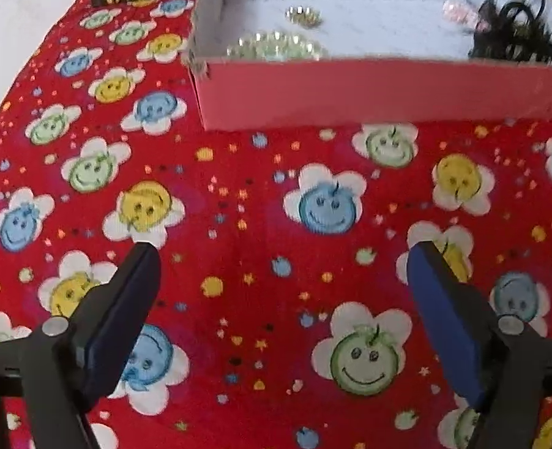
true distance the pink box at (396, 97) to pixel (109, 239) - 15.9 centimeters
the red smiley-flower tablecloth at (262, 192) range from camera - 17.9 centimeters
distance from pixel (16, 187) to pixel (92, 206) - 5.8 centimeters
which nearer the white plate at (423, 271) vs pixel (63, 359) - can't see any white plate
